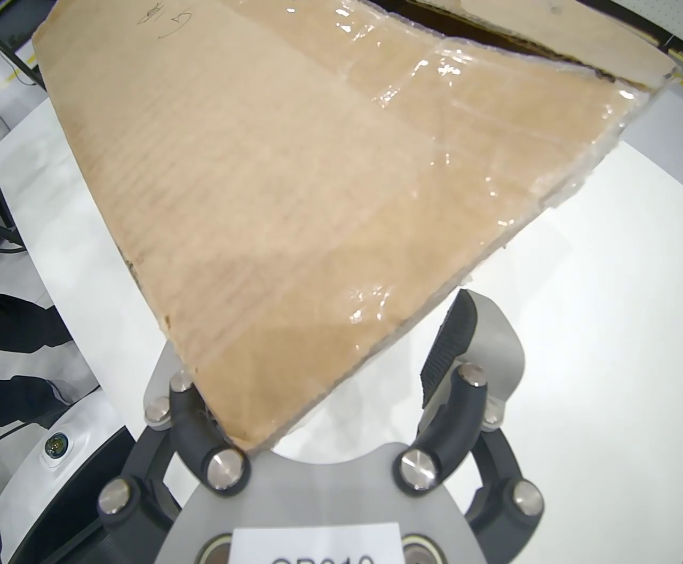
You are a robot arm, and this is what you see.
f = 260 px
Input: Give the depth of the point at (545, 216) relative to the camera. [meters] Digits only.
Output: 0.251
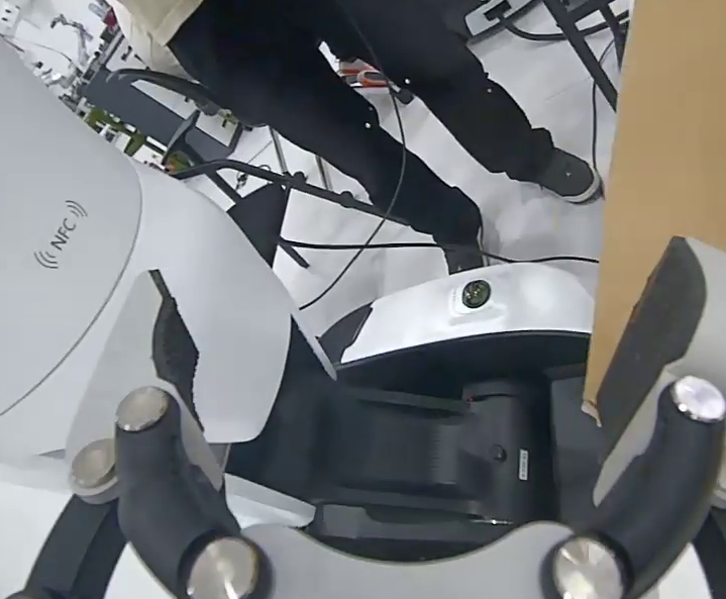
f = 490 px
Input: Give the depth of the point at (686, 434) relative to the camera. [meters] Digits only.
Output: 0.071
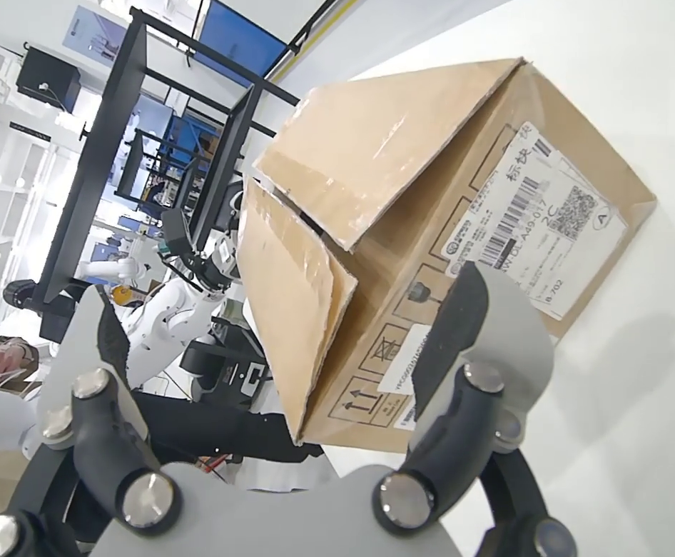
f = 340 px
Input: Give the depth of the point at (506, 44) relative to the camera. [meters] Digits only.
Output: 0.391
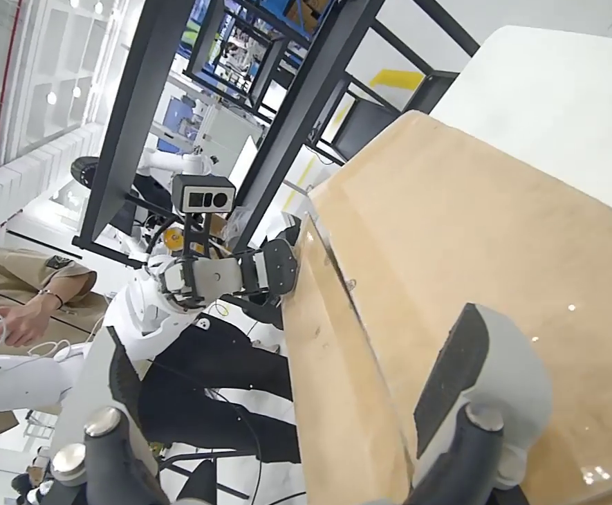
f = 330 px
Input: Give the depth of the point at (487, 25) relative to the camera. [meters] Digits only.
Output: 1.587
